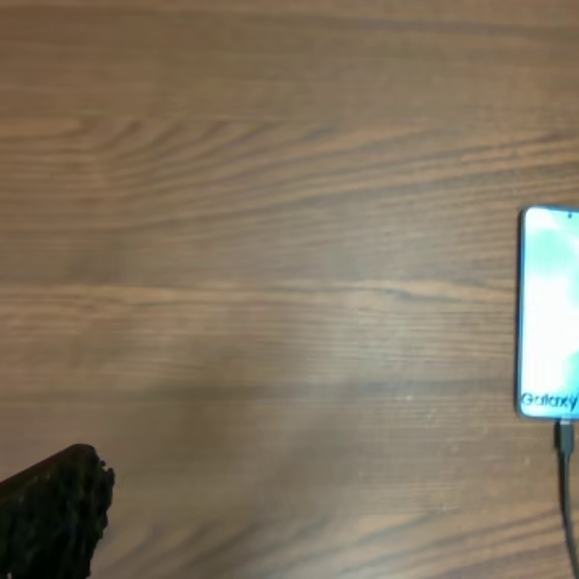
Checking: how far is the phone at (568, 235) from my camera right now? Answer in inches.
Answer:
15.7
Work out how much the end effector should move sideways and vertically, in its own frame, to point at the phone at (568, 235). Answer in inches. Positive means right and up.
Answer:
(6.3, -2.6)
